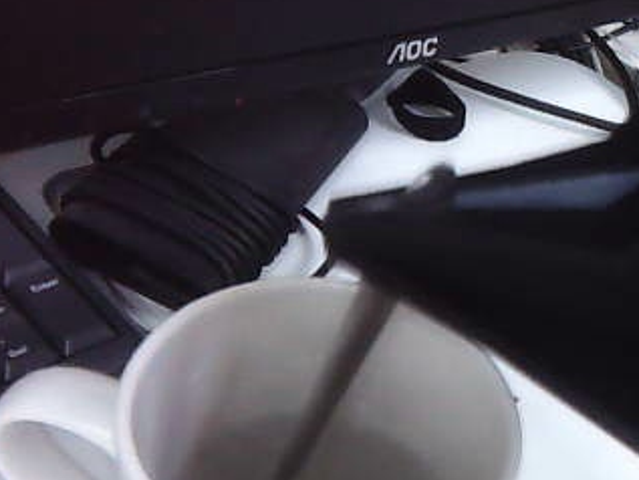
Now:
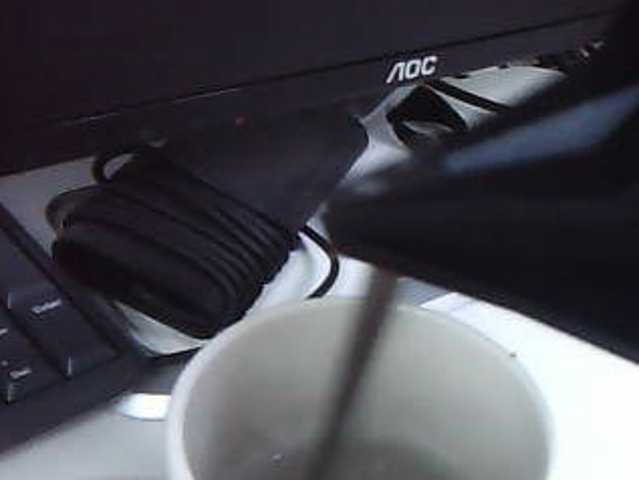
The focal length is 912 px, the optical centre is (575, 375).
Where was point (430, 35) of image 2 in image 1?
[430, 17]
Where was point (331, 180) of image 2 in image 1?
[330, 164]
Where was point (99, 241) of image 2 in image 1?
[97, 220]
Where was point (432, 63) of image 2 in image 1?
[433, 44]
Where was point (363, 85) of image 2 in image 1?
[363, 67]
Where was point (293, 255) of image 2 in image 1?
[292, 237]
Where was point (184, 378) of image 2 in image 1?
moved
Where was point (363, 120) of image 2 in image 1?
[363, 102]
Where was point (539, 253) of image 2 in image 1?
moved
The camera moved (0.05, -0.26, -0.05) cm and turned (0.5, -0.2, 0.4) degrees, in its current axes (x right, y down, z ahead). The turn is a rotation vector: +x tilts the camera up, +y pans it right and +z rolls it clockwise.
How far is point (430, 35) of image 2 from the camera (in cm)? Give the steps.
Match in image 1: (430, 17)
Lens distortion: small
With the camera's turn undone = (430, 17) rotated by (-0.5, 0.2, -0.4) degrees = (431, 27)
Disparity in y = 27 − 35 = -8 px, too small to triangulate
Depth by eye ≈ 35.5 cm
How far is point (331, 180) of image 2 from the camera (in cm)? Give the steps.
Match in image 1: (330, 164)
Lens distortion: small
With the camera's turn undone = (330, 164) rotated by (-0.5, 0.2, -0.4) degrees = (332, 174)
Disparity in y = 174 − 180 = -6 px, too small to triangulate
Depth by eye ≈ 42.1 cm
